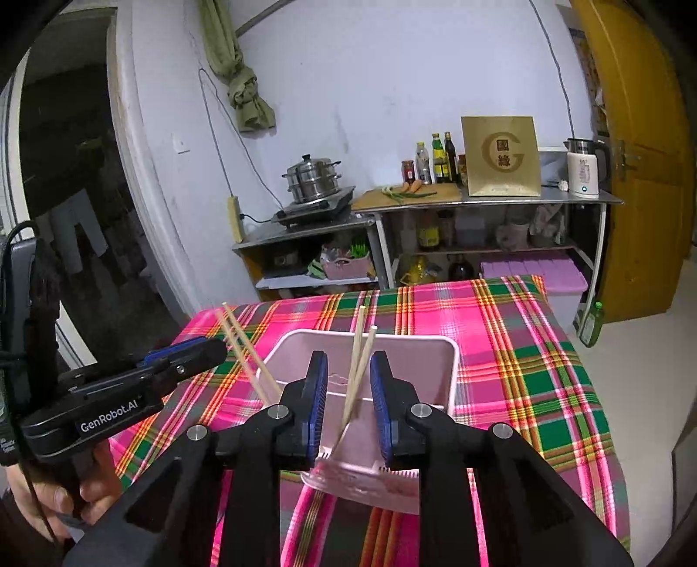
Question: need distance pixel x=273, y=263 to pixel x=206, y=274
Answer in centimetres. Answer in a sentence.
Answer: The distance separating pixel x=273, y=263 and pixel x=206, y=274 is roughly 40.2cm.

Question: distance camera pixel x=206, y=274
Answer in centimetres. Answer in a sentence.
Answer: The depth of pixel x=206, y=274 is 113.0cm.

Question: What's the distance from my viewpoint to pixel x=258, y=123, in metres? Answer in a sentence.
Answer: Pixel x=258, y=123 is at a depth of 1.274m.

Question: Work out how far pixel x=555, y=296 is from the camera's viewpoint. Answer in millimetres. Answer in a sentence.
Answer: The depth of pixel x=555, y=296 is 923mm.

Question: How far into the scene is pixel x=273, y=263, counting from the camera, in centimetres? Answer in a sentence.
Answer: Pixel x=273, y=263 has a depth from the camera of 143.2cm.

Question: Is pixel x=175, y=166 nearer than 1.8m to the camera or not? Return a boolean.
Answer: true

